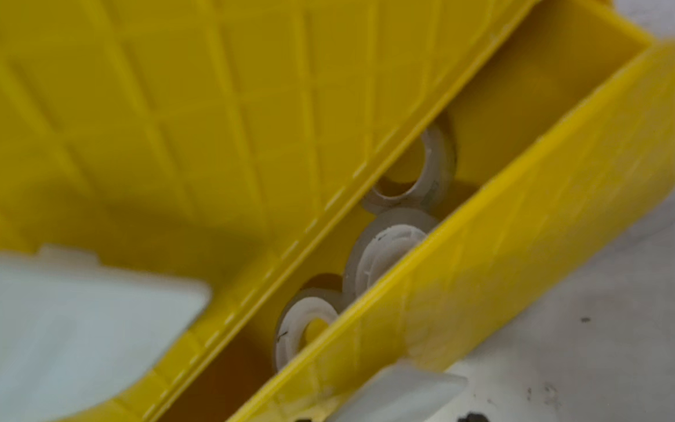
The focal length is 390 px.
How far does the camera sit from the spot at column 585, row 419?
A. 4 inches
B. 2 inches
A. 4 inches
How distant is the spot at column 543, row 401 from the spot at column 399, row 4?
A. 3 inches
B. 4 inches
B. 4 inches
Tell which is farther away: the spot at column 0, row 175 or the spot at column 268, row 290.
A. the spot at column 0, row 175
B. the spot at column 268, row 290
B. the spot at column 268, row 290
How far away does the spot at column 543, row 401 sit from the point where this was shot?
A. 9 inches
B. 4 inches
B. 4 inches
